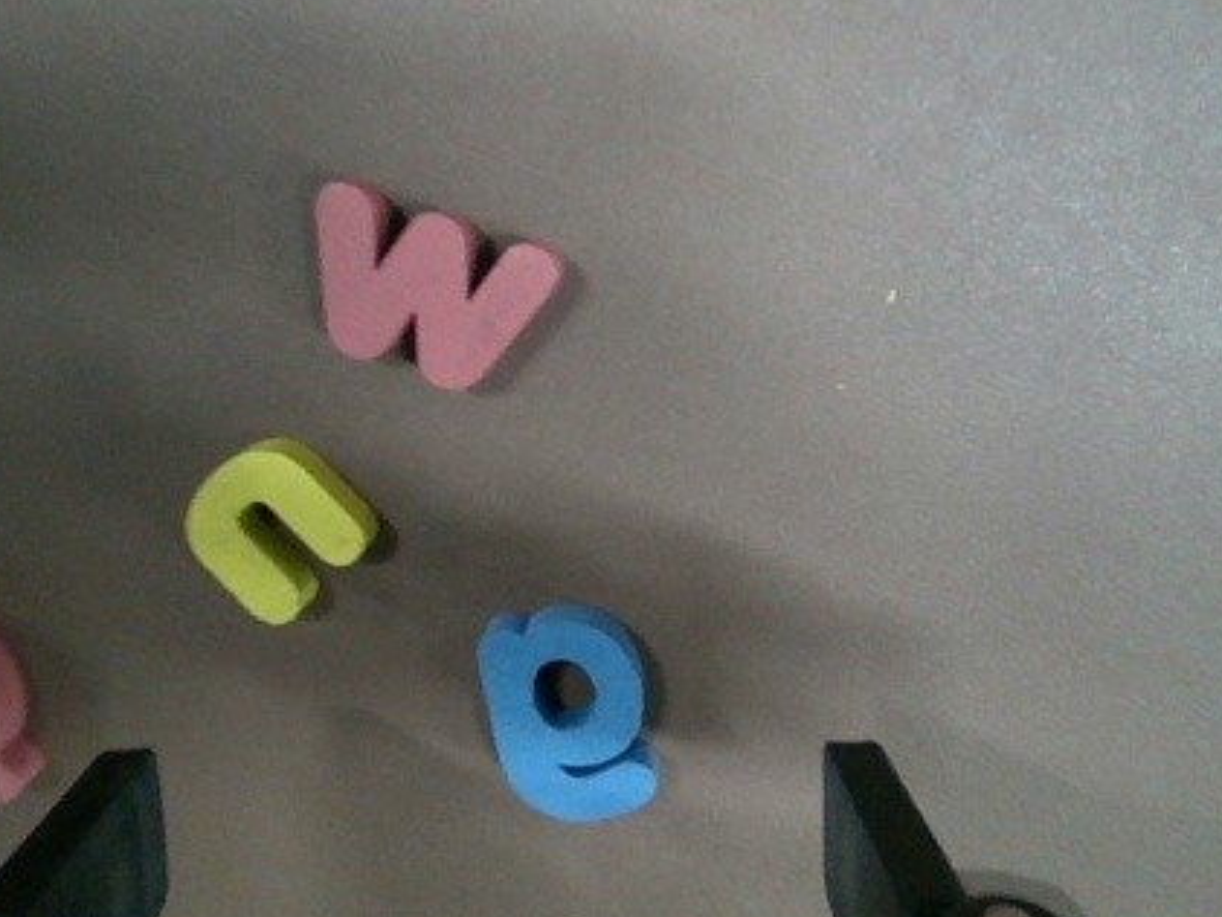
If a horizontal line swept down the image from its top edge, which would it touch first, the yellow letter near (280, 526) or the small blue letter near (570, 718)?
the yellow letter

If the image were spun a whole turn in its own plane, would the yellow letter near (280, 526) lie to the right or left of the small blue letter near (570, 718)?
left

If a pointer landed on the yellow letter near (280, 526) when it was meant for the small blue letter near (570, 718), which direction would correct it, right or left?
right

